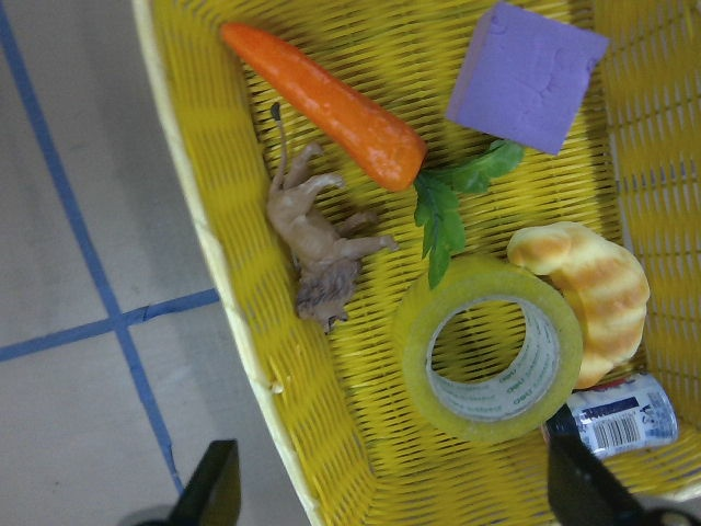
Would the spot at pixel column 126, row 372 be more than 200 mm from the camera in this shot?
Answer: yes
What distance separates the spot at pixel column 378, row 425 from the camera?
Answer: The spot at pixel column 378, row 425 appears at a camera distance of 363 mm.
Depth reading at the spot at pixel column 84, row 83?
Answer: Judging by eye, the spot at pixel column 84, row 83 is 317 mm from the camera.
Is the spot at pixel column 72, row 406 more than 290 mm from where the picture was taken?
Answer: yes
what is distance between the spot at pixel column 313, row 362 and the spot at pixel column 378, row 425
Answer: The straight-line distance between the spot at pixel column 313, row 362 and the spot at pixel column 378, row 425 is 74 mm.
